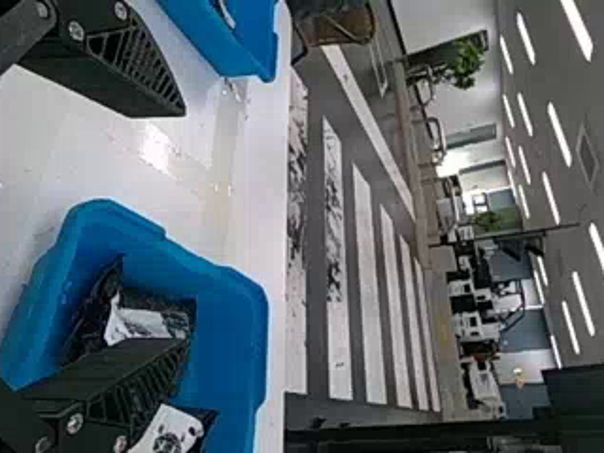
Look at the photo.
- Is it the case that point (601, 117) is closer to the camera than point (244, 250)? Yes or no?
= No
- Can you estimate how far point (601, 117) is from point (16, 308), in centimeters? Digits only.
= 607.0
- Which object lies further away from the lens, point (410, 391) or point (16, 308)?
= point (410, 391)
- Which is farther out, point (582, 278) or point (21, 310)?
= point (582, 278)
- Less than 200 cm from the camera: is that where point (257, 201) is? Yes or no?
= Yes
- I want to know how far point (582, 278) is from point (257, 201). Answer in centimeters. Digits only.
= 809.7
